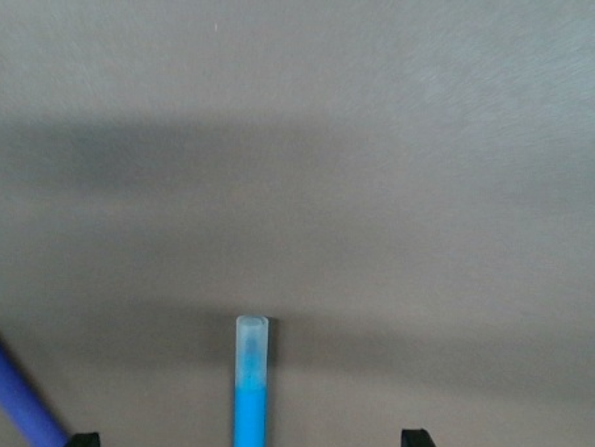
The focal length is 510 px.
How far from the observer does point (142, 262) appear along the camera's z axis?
242 millimetres

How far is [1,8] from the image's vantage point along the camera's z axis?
0.22m

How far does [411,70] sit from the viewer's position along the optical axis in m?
0.21

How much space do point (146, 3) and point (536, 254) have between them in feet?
0.66

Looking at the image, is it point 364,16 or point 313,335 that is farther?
point 313,335

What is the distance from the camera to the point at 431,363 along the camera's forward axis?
0.24m

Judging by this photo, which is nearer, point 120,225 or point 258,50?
point 258,50

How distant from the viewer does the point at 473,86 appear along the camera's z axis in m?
0.21

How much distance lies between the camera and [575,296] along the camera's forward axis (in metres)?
0.23

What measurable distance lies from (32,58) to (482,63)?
194mm

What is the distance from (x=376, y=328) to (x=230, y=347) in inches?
2.83

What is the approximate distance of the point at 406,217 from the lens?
22.7 centimetres

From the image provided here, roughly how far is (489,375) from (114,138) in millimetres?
206

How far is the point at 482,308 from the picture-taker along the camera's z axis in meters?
0.23

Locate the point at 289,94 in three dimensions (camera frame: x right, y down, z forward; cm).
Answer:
(-0.3, -5.5, 22.0)

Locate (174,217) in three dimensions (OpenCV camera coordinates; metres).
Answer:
(-0.058, -0.003, 0.236)

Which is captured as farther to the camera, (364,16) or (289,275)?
(289,275)

